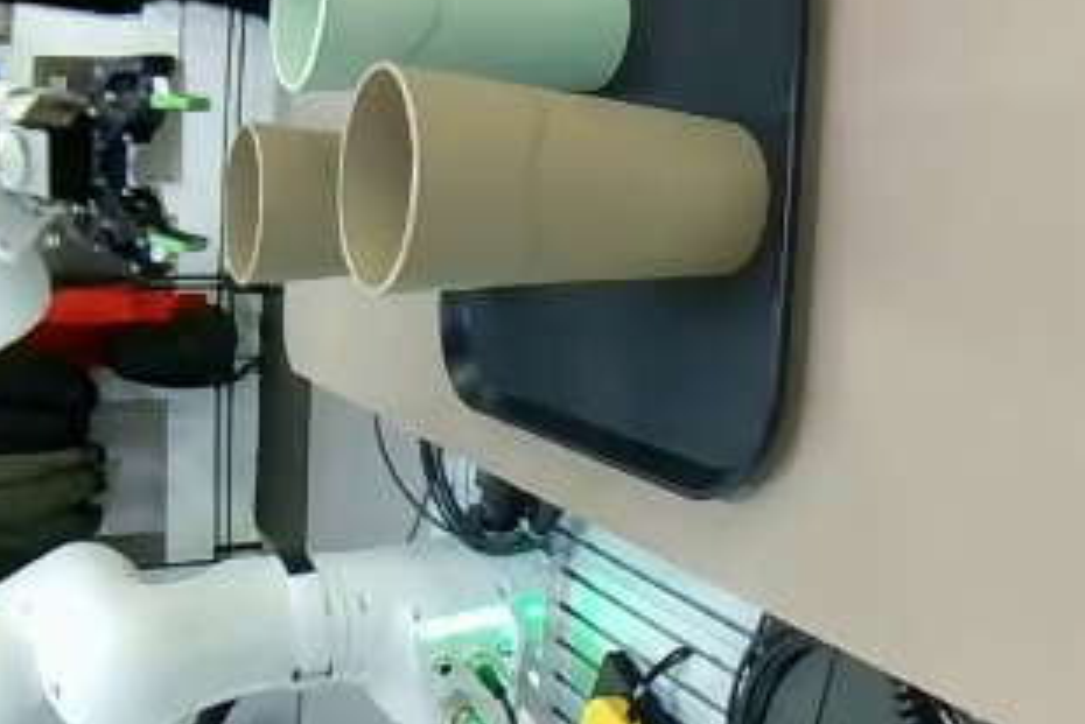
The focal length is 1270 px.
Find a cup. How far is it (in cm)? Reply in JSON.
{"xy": [470, 183], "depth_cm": 43.3}
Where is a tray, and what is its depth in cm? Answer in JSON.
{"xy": [649, 375], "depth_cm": 59.0}
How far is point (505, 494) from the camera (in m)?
1.011
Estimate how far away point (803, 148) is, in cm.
48.2
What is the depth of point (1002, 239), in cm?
39.4
